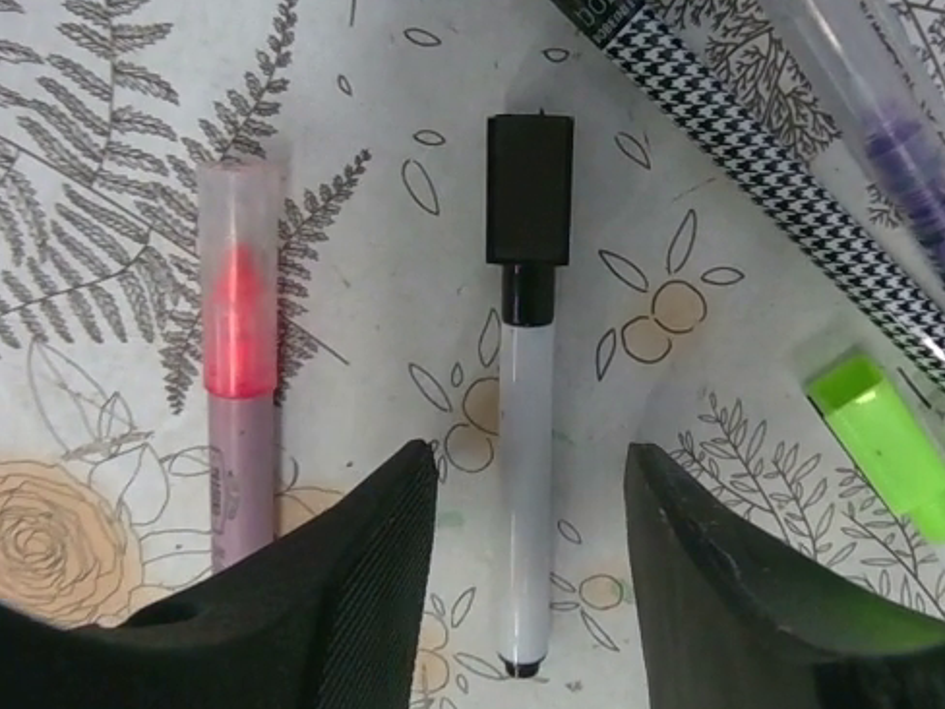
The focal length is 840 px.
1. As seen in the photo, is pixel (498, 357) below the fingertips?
No
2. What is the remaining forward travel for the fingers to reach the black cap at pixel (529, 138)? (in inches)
About 1.0 inches
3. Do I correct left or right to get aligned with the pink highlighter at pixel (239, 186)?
Left
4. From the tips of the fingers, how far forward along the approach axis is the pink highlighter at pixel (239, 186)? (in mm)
About 26 millimetres
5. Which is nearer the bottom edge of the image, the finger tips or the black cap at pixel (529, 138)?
The finger tips
